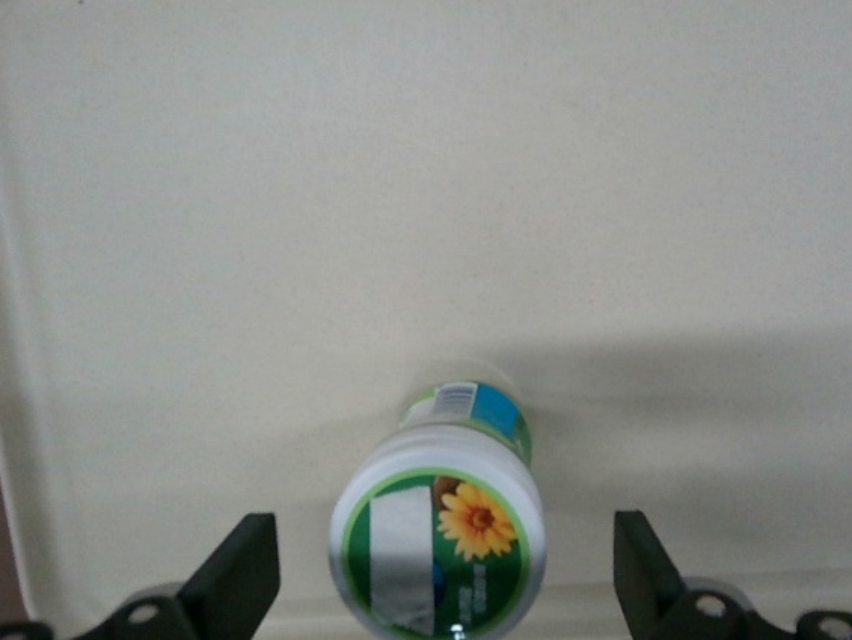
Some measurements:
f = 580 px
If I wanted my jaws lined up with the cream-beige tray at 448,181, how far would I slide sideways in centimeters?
left by 0.4 centimeters

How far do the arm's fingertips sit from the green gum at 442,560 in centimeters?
1.3 centimeters

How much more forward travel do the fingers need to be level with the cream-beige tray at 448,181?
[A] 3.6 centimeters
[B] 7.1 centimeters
[B] 7.1 centimeters

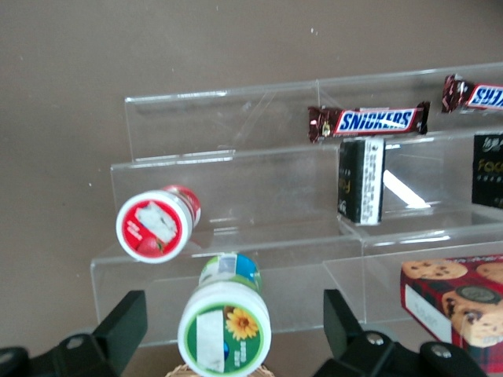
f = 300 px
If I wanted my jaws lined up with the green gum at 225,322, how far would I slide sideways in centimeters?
left by 0.7 centimeters

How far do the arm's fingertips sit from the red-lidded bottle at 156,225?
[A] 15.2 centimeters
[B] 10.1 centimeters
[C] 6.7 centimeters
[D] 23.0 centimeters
[B] 10.1 centimeters

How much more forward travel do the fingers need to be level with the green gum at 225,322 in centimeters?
1.5 centimeters

